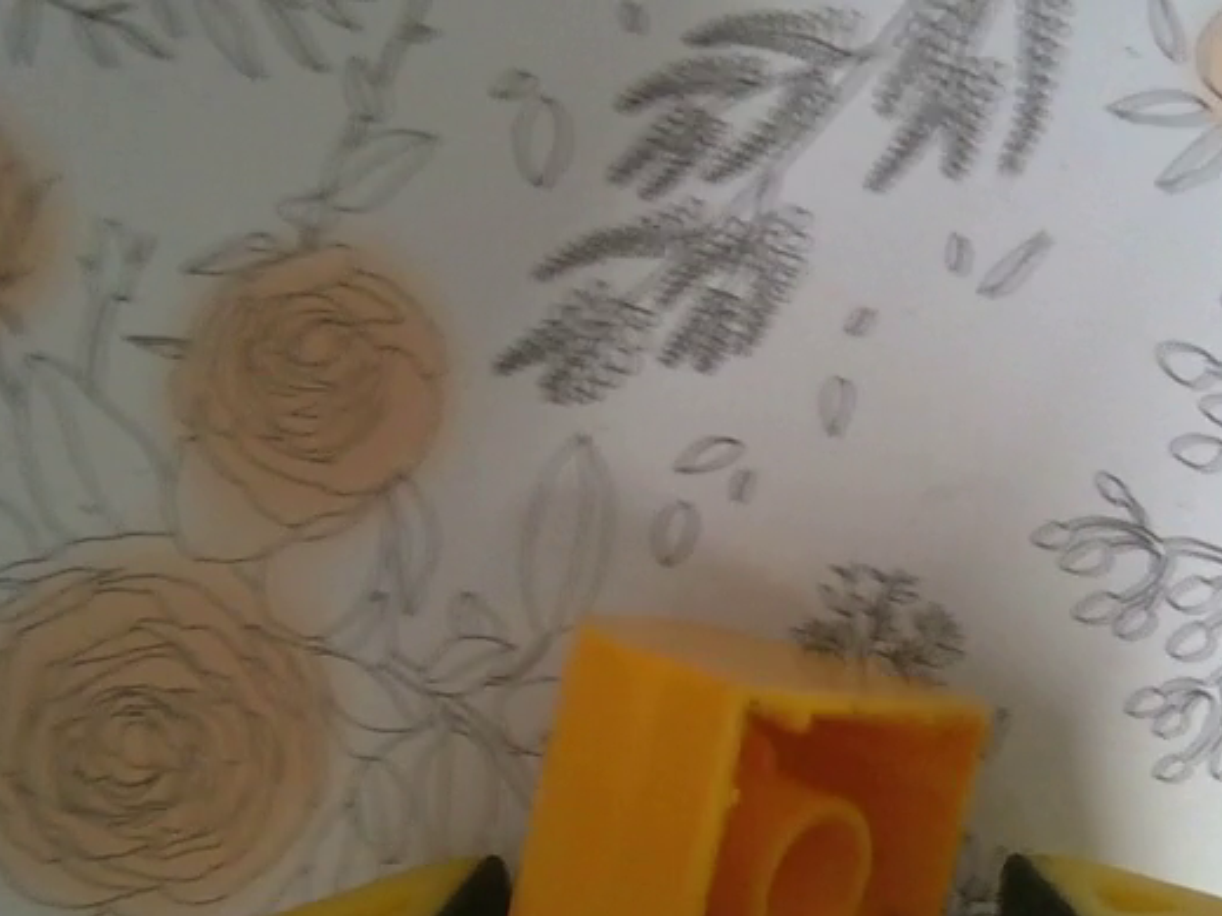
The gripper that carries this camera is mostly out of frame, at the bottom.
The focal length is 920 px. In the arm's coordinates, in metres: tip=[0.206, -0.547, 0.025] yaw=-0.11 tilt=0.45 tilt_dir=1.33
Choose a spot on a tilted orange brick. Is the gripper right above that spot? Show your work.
Tilted orange brick: at (732, 870)
Spot straight below the gripper: (756, 900)
Error right in the picture: about -0.004 m
Error up in the picture: about 0.012 m
Picture right, in the arm's axes = (cos(yaw), sin(yaw)) = (cos(-0.11), sin(-0.11)) = (0.994, -0.110)
Picture up, in the arm's axes = (-sin(yaw), cos(yaw)) = (0.110, 0.994)
Move = error right * picture right + error up * picture up = -0.004 * (0.994, -0.110) + 0.012 * (0.110, 0.994) = (-0.003, 0.012) m
New position = tip + move = (0.206, -0.547) + (-0.003, 0.012) = (0.203, -0.535) m
Distance to move = sqrt((-0.003)^2 + 0.012^2) = 0.012 m
Lined up (within 0.02 m)? 0.012 < 0.02, so yes
